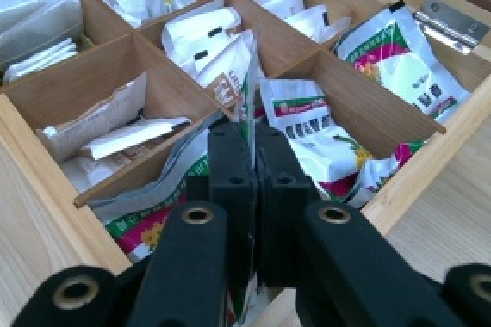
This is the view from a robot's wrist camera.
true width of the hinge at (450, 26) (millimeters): 18
